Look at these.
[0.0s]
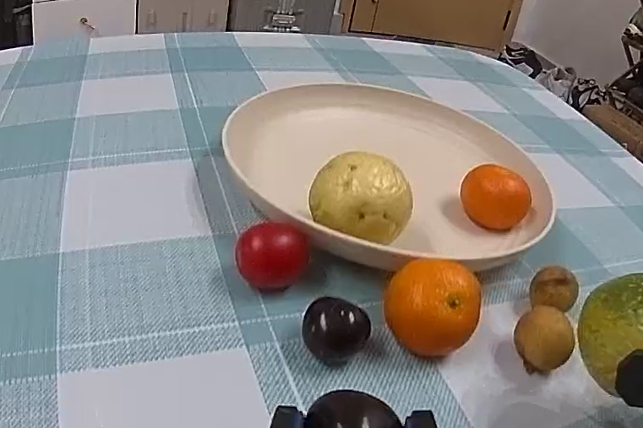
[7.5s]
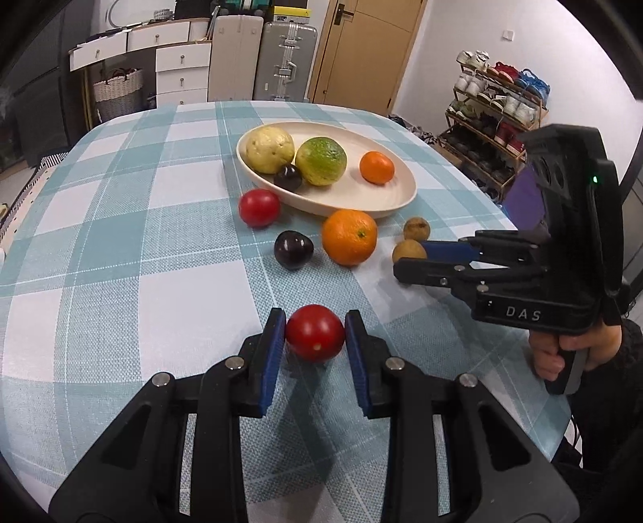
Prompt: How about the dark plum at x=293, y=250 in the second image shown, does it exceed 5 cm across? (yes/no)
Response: no

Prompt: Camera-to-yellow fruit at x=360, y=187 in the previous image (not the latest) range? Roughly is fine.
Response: roughly 22 cm

